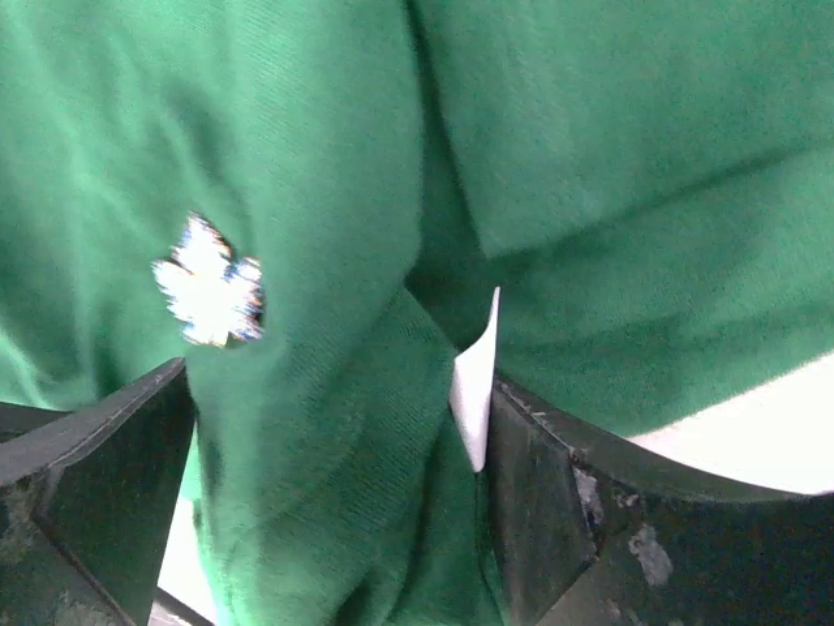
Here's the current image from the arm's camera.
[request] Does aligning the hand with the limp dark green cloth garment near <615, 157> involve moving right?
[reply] yes
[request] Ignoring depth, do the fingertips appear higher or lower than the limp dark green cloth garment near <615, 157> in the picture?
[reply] lower
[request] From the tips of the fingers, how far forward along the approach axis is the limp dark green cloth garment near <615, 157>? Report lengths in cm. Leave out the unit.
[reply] 1.4
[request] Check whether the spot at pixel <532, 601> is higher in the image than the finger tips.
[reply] no
